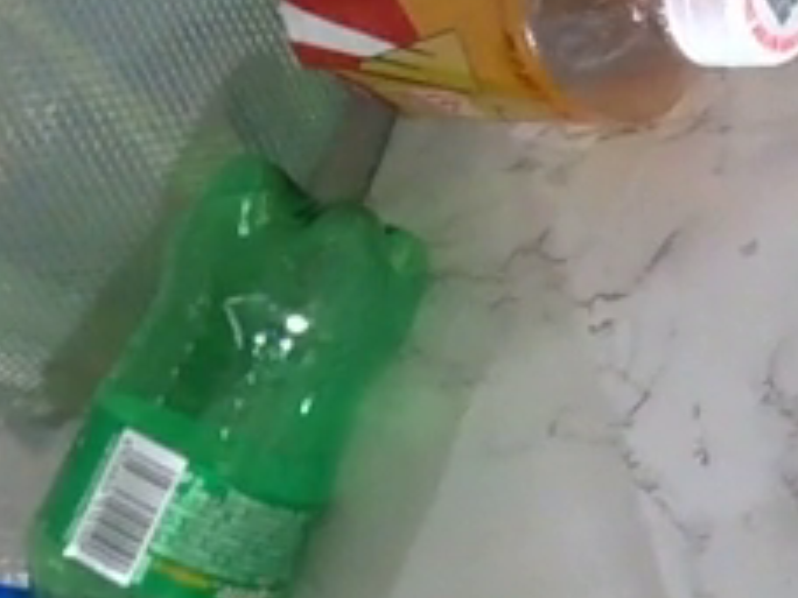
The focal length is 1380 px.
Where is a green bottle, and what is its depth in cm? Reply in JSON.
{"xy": [187, 494], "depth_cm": 30.5}
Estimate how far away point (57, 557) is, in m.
0.310
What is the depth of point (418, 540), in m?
0.317
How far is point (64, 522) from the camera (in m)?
0.310
